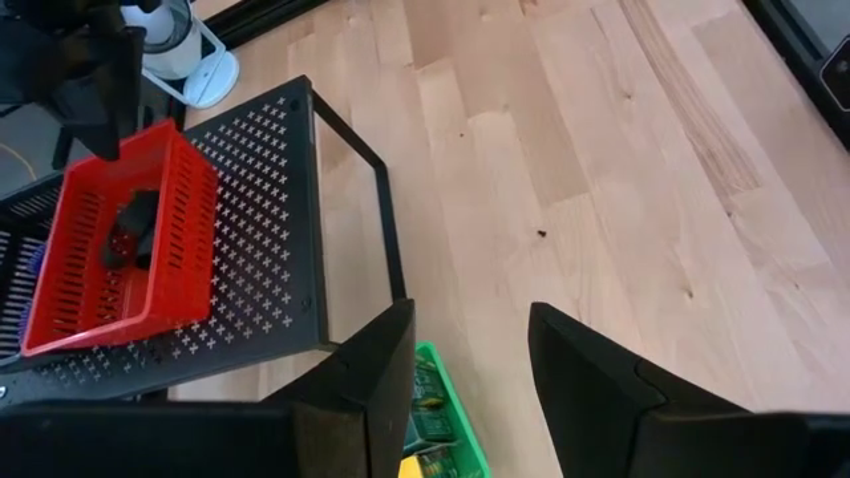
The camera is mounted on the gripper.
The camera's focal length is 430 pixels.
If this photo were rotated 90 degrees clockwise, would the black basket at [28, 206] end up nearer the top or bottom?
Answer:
Top.
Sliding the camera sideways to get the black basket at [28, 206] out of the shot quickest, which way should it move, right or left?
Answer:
Right.
